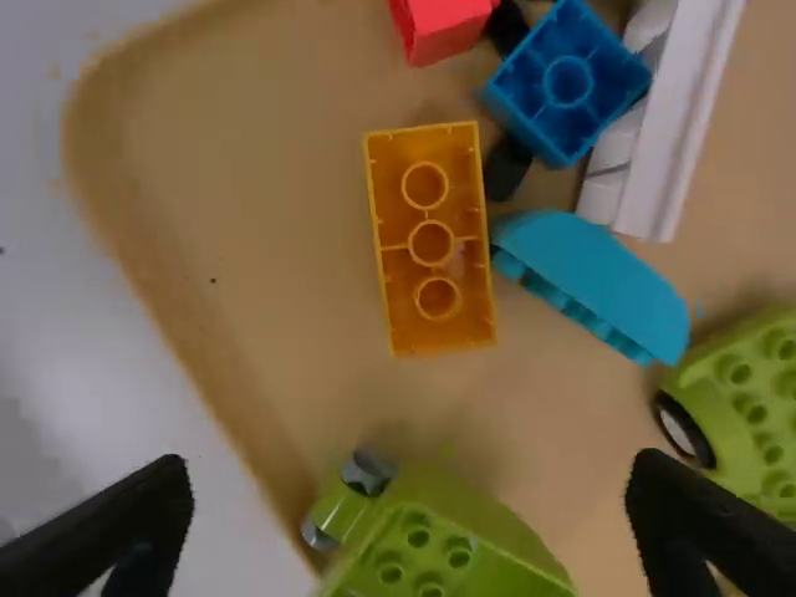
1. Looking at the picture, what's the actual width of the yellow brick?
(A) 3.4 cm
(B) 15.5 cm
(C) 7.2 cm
A
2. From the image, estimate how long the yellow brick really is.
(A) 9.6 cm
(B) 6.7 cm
B
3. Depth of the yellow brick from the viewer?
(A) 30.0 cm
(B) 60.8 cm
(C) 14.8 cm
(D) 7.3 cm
C
